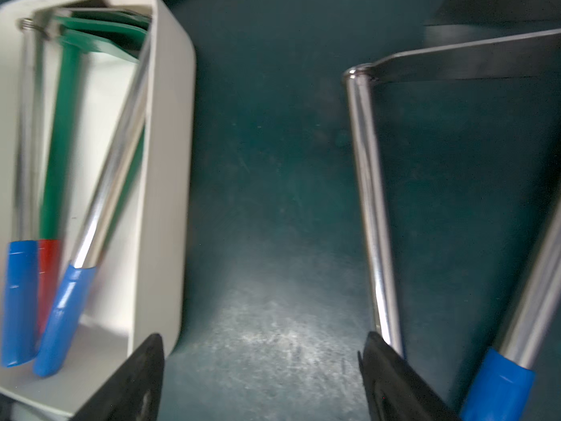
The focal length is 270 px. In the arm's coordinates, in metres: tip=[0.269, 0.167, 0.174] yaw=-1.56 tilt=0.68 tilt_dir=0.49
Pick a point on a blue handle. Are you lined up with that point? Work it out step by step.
Blue handle: pixel (78, 278)
Where the gripper would land if it went straight down: (320, 280)
Error right in the image ≈ -0.224 m
Error up in the image ≈ -0.005 m
Image right, in the arm's axes = (cos(yaw), sin(yaw)) = (cos(-1.56), sin(-1.56)) = (0.011, -1.000)
Image up, in the arm's axes = (-sin(yaw), cos(yaw)) = (1.000, 0.011)
Move = error right × image right + error up × image up = -0.224 × (0.011, -1.000) + (-0.005) × (1.000, 0.011) = (-0.007, 0.224) m
Target = tip + move = (0.269, 0.167) + (-0.007, 0.224) = (0.262, 0.391) m
Distance to move = √((-0.007)² + 0.224²) = 0.224 m
Lined up (within 0.02 m)? 0.224 ≥ 0.02, so no
